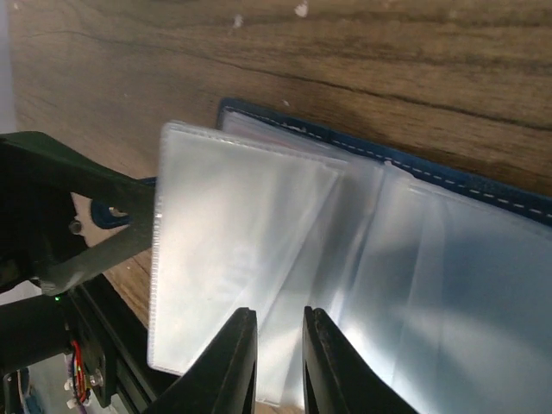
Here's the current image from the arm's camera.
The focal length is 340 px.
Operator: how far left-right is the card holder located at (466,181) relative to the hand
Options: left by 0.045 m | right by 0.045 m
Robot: right by 0.045 m
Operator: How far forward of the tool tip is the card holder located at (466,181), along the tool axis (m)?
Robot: 0.005 m
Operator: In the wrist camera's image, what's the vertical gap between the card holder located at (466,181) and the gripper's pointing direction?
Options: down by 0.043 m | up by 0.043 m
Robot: up by 0.043 m
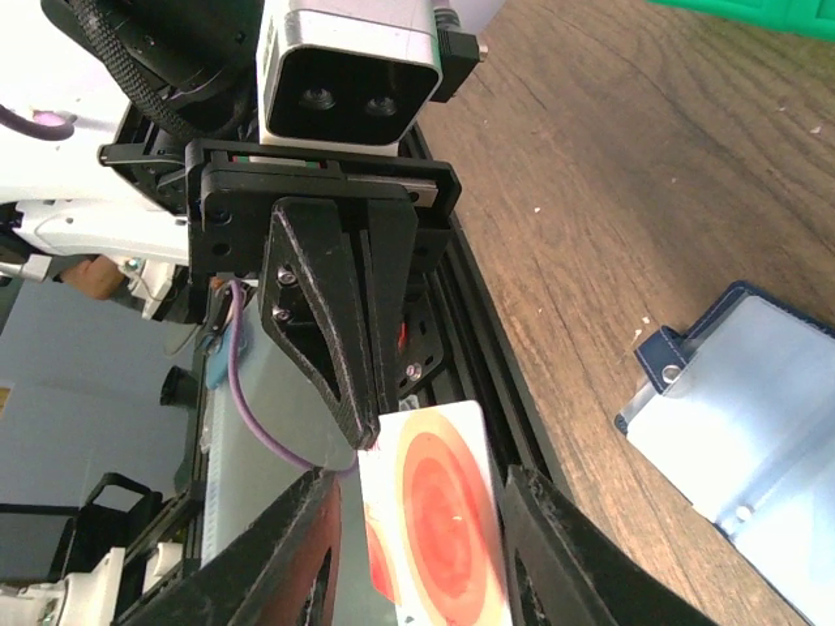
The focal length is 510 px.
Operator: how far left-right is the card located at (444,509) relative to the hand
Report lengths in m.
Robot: Right by 0.005 m
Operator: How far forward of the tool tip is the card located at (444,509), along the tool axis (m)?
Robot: 0.014 m
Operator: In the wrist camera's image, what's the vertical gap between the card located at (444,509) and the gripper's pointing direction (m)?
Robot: Down by 0.018 m
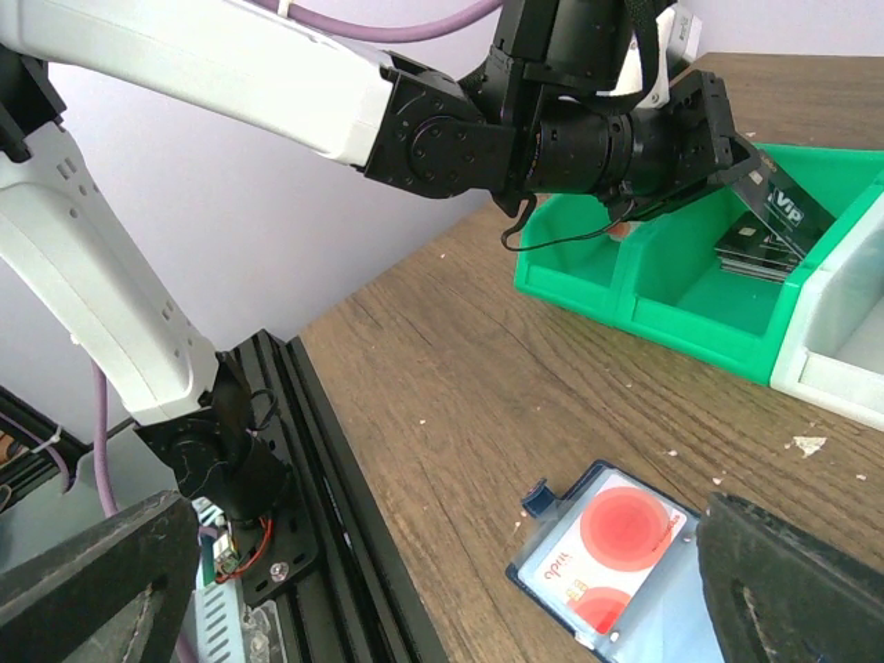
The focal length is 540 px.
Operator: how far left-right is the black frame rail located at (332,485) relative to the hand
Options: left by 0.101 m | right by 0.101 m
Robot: left by 0.101 m
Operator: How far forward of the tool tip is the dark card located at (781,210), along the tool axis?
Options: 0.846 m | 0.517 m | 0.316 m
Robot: 0.316 m
